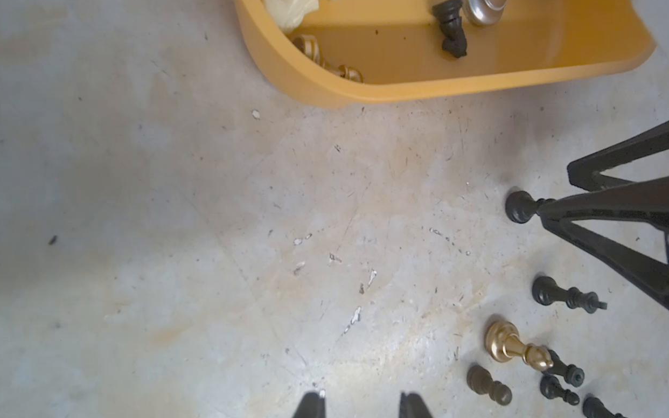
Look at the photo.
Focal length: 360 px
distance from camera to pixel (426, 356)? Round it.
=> Approx. 9 inches.
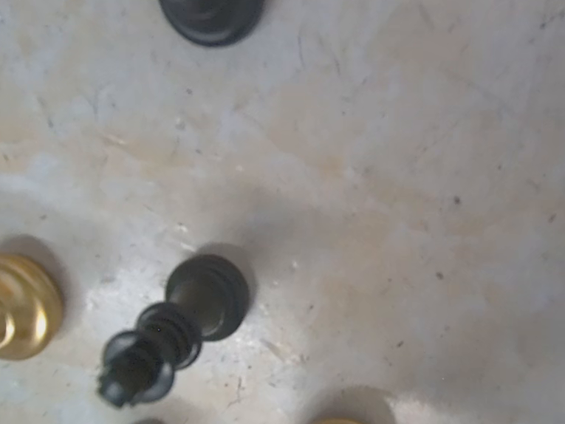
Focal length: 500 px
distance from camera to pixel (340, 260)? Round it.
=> Approx. 5 inches.
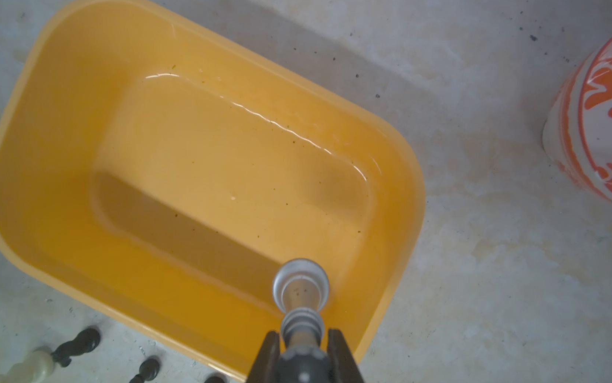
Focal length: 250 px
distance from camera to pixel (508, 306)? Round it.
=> Approx. 8 inches.
